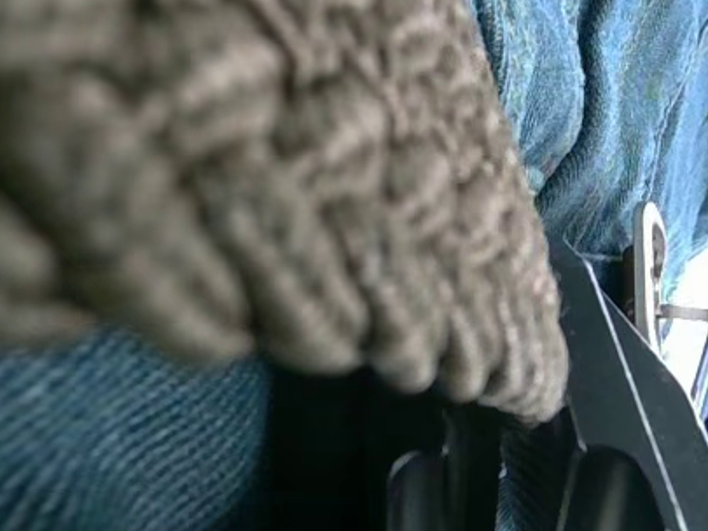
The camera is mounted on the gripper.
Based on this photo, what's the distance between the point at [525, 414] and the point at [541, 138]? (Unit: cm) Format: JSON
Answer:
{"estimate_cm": 5.8}
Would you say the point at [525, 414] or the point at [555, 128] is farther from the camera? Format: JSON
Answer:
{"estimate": "point at [555, 128]"}
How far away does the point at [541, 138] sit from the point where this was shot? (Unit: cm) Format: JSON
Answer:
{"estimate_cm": 10.6}
